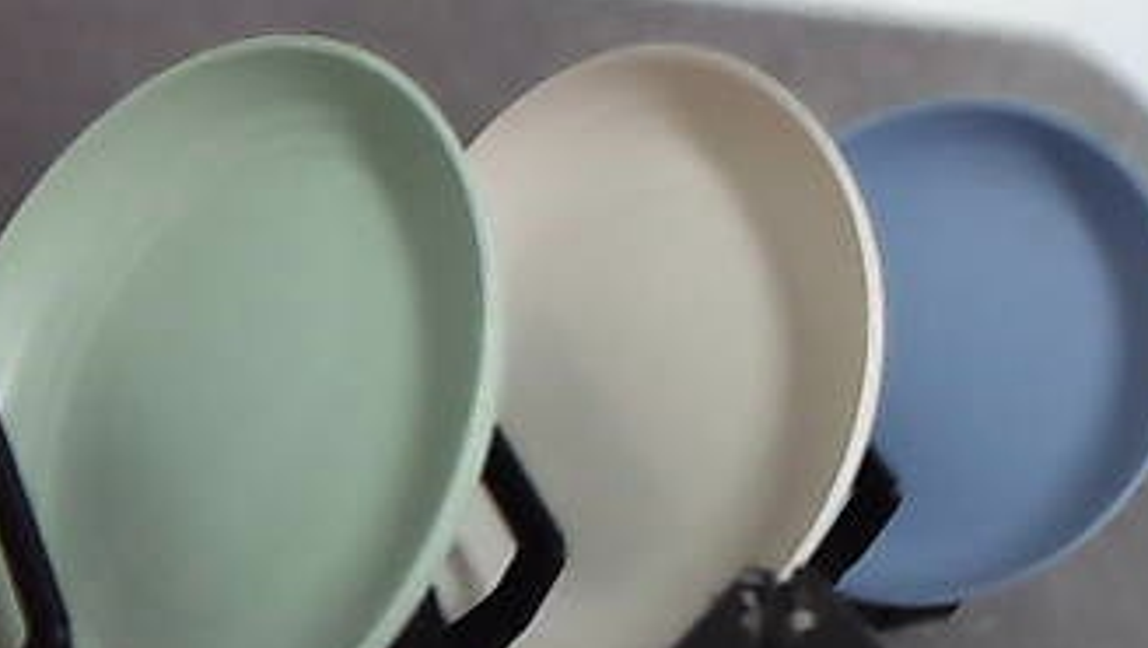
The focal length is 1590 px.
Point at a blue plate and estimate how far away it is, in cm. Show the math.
Position in the image: (1034, 267)
Edge pixels: (1016, 106), (1016, 579)
Size in pixels = 579 − 106 = 473 px
Actual size ≈ 18.1 cm
Distance = focal length × actual size / size in pixels = 1590 × 18.1 / 473 = 60.8 cm
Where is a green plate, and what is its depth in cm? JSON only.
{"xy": [232, 309], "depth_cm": 44.3}
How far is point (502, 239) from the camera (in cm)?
54.5
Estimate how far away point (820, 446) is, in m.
0.449
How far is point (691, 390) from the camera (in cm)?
49.6
